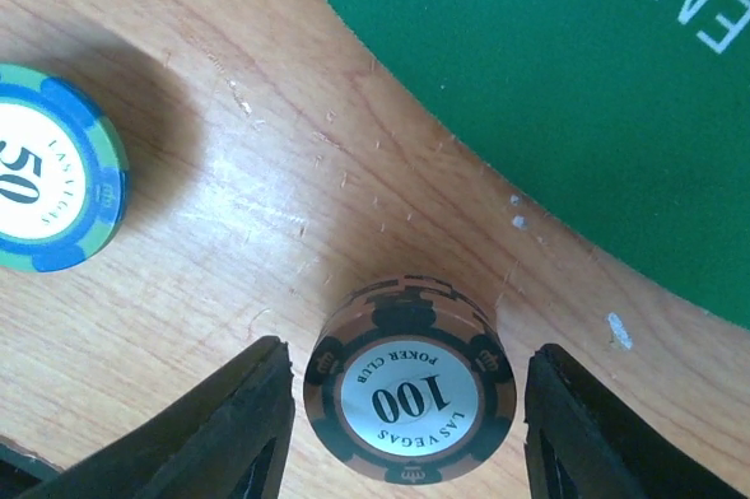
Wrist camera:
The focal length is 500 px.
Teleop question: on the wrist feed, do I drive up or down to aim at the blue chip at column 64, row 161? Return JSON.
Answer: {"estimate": "up"}
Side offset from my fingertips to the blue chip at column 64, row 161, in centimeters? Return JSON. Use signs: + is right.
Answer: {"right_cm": -6.5}
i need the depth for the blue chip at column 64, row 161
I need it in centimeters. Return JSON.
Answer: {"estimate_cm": 9.1}
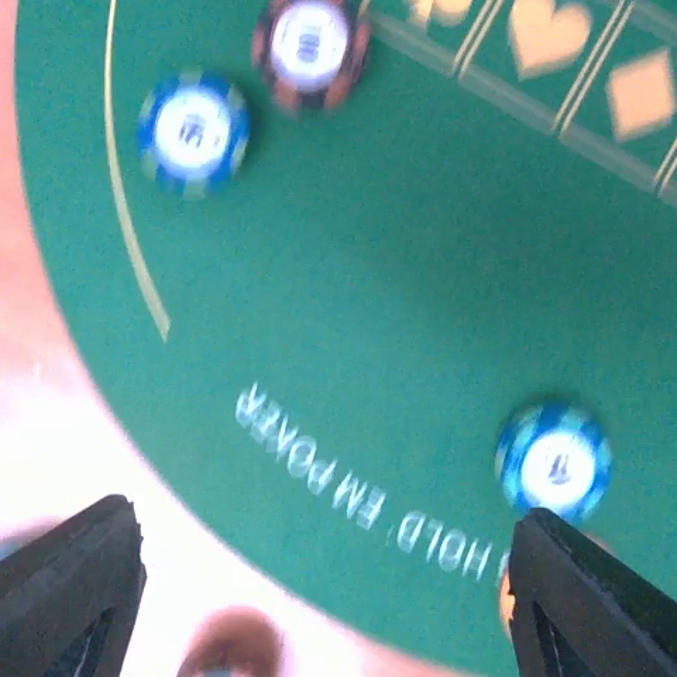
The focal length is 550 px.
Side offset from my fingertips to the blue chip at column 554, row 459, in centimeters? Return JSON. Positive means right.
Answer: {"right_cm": 8.3}
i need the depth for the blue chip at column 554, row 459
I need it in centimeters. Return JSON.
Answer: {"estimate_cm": 20.5}
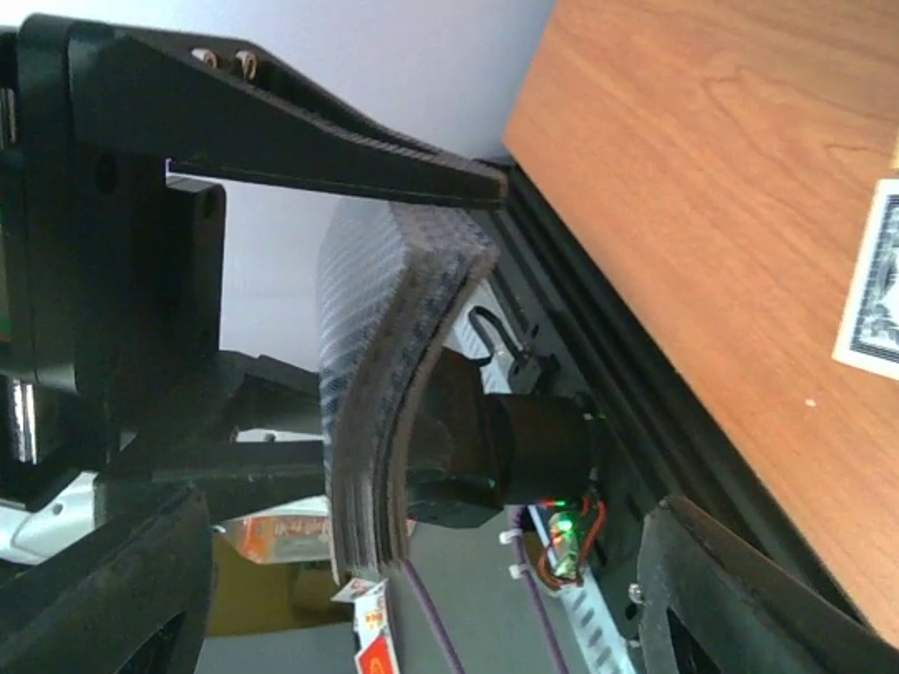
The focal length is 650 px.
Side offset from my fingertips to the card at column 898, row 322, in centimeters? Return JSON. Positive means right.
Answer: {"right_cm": 14.9}
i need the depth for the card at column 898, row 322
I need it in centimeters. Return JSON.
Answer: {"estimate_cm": 20.7}
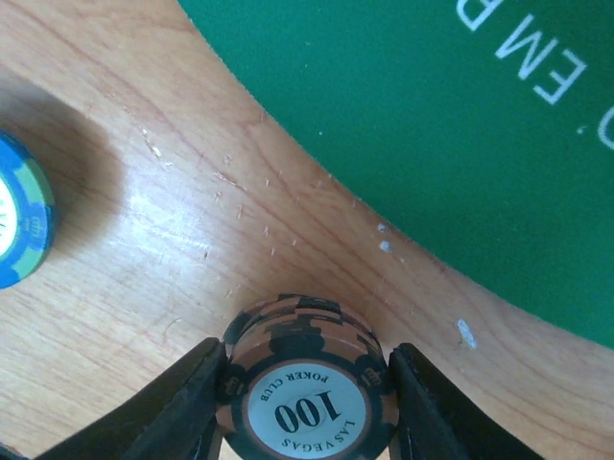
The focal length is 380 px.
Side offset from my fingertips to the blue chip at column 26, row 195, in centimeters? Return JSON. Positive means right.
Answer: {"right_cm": -6.2}
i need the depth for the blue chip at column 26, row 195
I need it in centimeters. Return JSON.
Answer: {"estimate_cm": 8.0}
